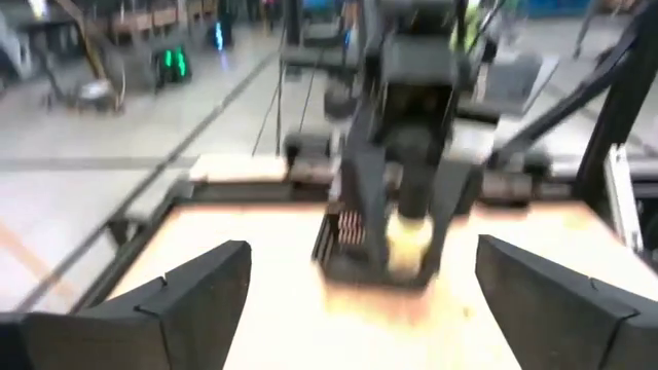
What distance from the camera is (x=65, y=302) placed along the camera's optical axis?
4.849ft

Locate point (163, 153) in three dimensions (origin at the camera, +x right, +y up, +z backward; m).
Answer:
(-1.366, 0.284, -2.701)

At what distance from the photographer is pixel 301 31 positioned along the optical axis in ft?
3.418

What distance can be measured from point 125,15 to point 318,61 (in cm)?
403.7

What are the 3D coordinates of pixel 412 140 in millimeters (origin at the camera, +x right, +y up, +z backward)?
(56, 33, -231)

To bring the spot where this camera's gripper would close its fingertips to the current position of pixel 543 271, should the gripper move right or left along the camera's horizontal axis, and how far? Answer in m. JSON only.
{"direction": "right", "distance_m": 0.040}

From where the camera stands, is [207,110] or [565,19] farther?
[565,19]

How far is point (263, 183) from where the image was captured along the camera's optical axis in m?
0.635

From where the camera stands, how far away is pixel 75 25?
3.543 metres

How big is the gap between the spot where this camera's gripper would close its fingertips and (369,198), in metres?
0.103

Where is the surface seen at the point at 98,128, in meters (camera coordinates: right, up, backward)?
(-2.286, 0.583, -3.230)

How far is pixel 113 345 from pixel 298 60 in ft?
3.537

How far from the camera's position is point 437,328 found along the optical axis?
14.97 inches

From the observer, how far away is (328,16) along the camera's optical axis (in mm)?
965

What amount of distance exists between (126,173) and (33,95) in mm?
3094

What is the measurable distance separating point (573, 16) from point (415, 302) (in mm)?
5372

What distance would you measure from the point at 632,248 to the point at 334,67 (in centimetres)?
78.8

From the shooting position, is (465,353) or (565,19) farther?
(565,19)

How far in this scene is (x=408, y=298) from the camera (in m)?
0.416

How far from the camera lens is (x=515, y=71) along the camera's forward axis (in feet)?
2.674

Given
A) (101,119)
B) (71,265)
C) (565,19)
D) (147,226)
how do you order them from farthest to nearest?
(565,19), (101,119), (71,265), (147,226)

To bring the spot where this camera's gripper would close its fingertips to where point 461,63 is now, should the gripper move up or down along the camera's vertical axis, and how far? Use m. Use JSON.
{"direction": "up", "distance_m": 0.098}

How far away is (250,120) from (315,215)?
2815 mm

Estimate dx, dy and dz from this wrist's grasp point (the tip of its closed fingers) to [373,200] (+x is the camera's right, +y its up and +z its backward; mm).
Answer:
(16, 11, -99)

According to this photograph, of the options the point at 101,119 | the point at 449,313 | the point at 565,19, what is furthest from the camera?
the point at 565,19

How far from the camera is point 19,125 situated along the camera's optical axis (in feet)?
11.097

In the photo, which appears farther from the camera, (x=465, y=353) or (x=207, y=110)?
(x=207, y=110)
